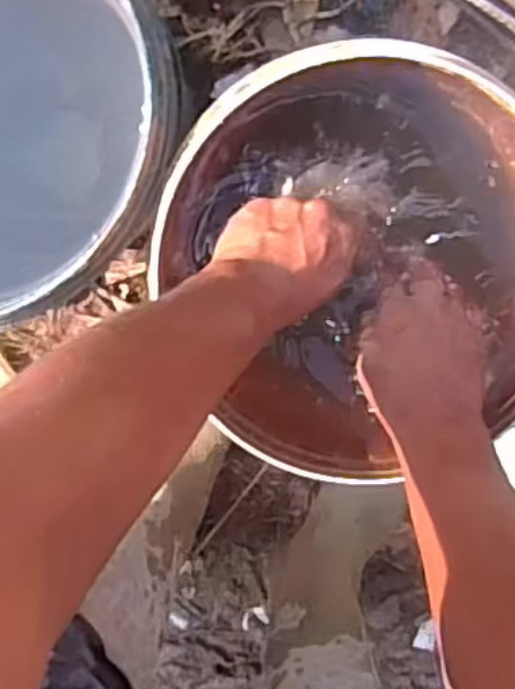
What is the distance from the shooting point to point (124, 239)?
52.6cm

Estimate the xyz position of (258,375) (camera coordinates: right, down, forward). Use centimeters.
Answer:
(0.2, 2.1, 62.1)

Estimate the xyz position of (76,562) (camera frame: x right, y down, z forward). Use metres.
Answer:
(-0.065, 0.077, 0.307)

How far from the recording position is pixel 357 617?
0.886 metres

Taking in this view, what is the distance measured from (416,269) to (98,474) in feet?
1.029

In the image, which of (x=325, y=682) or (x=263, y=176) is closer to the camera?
(x=263, y=176)

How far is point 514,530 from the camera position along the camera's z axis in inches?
16.39

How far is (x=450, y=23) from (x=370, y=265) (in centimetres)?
38.1

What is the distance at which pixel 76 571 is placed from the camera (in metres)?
0.310

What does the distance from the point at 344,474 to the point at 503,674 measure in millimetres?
221

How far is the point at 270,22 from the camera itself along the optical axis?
2.596ft

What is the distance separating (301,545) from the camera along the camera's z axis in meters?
0.943

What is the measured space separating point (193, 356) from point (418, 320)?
0.663ft

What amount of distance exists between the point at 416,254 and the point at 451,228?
0.032 metres

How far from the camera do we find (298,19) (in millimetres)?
789

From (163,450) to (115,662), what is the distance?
15.01 inches

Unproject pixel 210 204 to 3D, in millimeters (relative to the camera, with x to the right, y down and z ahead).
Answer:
(-33, -102, 548)

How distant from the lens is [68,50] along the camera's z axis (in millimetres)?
730

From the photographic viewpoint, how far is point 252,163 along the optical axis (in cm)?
53.9
